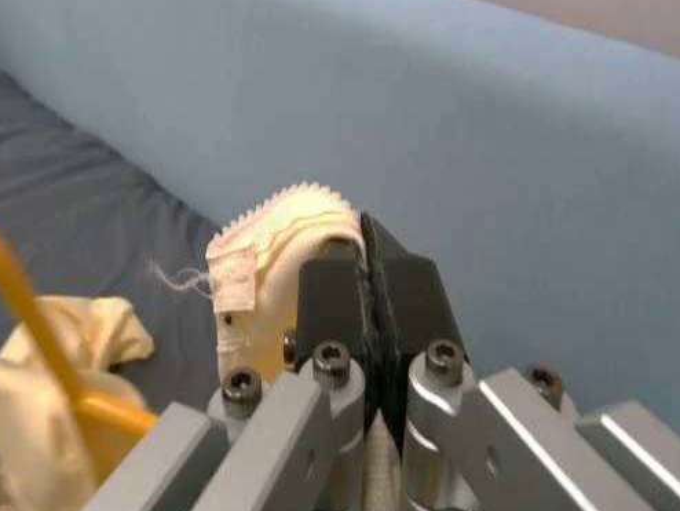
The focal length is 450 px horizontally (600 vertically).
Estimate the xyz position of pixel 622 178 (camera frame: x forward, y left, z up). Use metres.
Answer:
(0.475, -0.291, 0.060)

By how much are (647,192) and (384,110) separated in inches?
11.68

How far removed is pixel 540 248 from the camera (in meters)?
0.55

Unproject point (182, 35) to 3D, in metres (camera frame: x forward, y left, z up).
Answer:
(0.710, 0.256, 0.268)

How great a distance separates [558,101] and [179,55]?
56.9cm

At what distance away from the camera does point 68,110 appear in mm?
983

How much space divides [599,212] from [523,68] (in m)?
0.14

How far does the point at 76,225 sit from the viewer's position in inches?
28.72

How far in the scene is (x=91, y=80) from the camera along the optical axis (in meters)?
0.89

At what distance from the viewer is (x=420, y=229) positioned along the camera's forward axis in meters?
0.63

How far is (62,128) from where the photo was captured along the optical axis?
91.2cm

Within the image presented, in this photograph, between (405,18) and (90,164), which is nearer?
(405,18)

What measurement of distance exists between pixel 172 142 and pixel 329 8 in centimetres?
39.4

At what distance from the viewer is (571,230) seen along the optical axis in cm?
51.9

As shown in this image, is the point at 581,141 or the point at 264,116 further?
the point at 264,116

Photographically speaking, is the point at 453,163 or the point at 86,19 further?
the point at 86,19

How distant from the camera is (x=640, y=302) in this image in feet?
1.66

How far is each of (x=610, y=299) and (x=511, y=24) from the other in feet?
0.86

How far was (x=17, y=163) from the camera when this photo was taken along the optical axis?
0.81 m

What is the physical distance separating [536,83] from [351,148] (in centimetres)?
24.4

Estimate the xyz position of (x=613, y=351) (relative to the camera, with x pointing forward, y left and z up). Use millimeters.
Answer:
(542, -321, -85)
